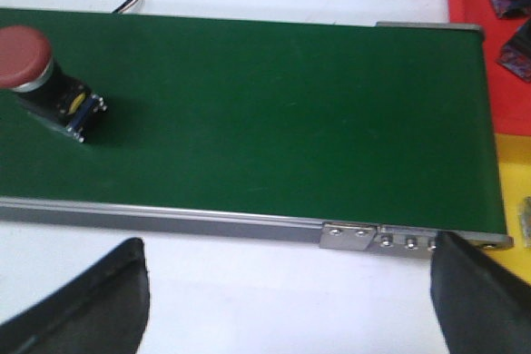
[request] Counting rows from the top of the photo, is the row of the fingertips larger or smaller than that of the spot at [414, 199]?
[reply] larger
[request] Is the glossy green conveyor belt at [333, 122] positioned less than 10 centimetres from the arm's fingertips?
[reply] nope
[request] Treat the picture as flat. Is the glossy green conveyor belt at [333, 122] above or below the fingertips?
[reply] above
